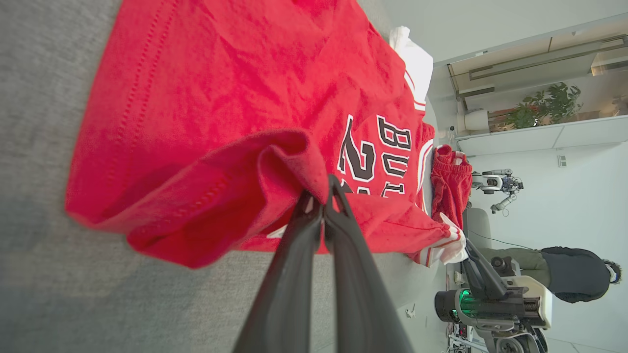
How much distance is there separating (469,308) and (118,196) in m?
0.404

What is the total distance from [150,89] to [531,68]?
400.1cm

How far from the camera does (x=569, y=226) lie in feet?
8.061

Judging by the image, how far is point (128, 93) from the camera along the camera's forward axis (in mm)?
83

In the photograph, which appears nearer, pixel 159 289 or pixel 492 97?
pixel 159 289

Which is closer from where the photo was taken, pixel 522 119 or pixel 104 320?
pixel 104 320

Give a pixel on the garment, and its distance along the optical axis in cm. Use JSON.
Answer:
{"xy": [235, 108], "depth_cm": 11.7}

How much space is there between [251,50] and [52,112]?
8.2cm

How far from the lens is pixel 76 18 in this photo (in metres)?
0.073

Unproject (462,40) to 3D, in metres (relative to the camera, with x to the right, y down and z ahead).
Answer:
(0.443, -0.387, 0.698)

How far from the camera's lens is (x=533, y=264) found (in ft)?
6.809

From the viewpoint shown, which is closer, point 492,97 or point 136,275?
point 136,275

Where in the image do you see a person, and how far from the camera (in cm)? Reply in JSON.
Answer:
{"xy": [564, 272], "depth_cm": 197.5}

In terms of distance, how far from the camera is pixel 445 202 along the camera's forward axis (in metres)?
0.446

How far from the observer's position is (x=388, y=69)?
0.215 metres

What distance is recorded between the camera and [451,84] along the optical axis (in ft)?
10.755

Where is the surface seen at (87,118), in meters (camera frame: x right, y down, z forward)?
(-0.076, -0.017, 0.076)

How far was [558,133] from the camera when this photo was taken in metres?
2.434

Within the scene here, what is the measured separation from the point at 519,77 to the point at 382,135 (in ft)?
12.722
